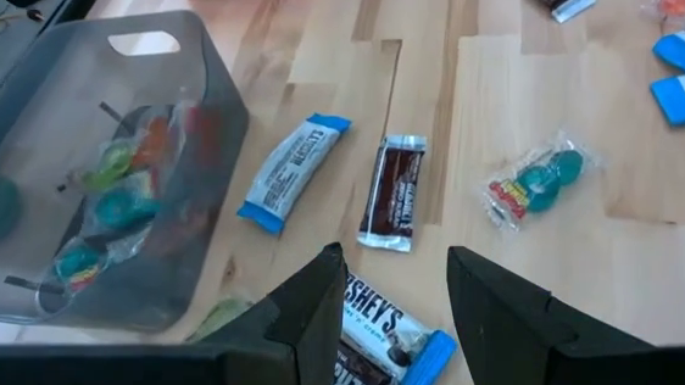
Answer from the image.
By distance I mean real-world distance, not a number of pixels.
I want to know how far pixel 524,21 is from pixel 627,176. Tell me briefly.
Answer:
Around 139 mm, point to point.
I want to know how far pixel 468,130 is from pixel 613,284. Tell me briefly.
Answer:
Around 120 mm, point to point.
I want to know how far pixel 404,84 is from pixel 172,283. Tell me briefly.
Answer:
Around 201 mm, point to point.
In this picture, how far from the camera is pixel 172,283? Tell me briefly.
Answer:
Somewhere near 232 mm.
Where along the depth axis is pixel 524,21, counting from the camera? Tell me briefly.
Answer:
284 mm from the camera.
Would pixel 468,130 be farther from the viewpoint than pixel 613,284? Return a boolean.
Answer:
True
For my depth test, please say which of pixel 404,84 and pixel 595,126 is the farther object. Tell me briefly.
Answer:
My answer is pixel 404,84.
